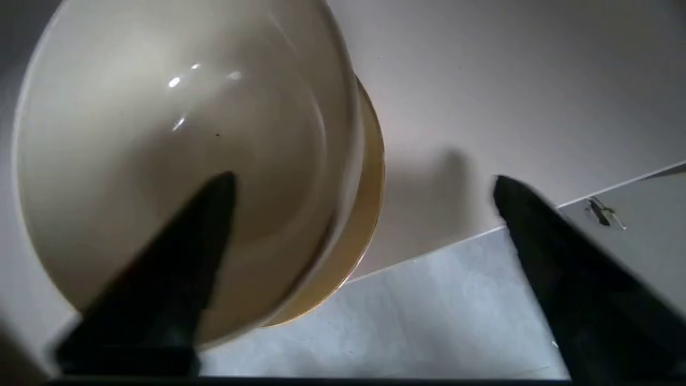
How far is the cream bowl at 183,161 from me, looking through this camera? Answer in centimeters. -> 17.0cm
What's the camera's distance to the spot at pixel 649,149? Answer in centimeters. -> 14.7cm
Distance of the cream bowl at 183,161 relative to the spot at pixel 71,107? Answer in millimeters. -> 48mm
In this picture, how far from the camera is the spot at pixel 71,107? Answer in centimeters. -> 14.5cm
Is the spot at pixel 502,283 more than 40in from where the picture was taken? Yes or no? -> No
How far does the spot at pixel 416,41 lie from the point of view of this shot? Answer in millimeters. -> 187mm
